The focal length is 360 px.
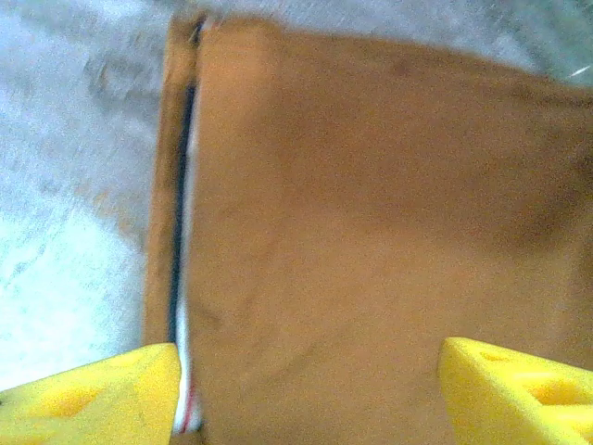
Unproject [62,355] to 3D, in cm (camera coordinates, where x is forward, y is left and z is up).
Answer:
(16.0, 10.6, -5.9)

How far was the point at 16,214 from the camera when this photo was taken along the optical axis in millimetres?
155

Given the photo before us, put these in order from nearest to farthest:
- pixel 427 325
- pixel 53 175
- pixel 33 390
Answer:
pixel 33 390 < pixel 53 175 < pixel 427 325

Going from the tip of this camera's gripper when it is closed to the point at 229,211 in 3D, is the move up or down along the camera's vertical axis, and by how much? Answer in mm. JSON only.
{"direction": "up", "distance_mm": 40}

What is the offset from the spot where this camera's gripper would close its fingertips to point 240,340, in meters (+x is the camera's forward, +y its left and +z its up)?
(0.084, 0.031, -0.022)

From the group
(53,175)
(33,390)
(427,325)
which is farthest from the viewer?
(427,325)

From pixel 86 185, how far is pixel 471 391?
0.170 metres

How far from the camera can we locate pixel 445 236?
229 millimetres

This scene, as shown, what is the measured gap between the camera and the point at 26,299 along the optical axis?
0.155 meters

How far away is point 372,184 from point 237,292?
0.317 ft

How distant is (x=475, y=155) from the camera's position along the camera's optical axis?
0.780ft

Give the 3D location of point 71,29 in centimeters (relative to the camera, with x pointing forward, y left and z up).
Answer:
(16.6, 10.6, 9.0)

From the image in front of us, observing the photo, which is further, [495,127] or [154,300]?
[495,127]

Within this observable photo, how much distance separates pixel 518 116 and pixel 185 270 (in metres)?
0.244

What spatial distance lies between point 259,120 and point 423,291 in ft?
0.457

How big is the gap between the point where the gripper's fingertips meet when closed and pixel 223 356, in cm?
9.4

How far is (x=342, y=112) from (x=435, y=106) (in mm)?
67

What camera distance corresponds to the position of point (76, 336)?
0.162 m

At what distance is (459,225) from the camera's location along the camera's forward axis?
0.233 m

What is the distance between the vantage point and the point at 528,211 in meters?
0.257

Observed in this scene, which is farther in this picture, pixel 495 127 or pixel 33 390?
pixel 495 127

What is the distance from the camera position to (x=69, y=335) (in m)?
0.161

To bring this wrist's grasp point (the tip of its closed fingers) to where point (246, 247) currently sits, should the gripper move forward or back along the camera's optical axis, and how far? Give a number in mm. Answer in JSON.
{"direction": "forward", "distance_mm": 86}

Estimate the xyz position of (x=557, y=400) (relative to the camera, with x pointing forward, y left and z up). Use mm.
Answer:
(70, -50, -35)

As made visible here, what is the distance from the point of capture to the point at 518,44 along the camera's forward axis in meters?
0.298

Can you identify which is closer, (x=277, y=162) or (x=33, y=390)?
(x=33, y=390)

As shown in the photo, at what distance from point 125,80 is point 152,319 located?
115 millimetres
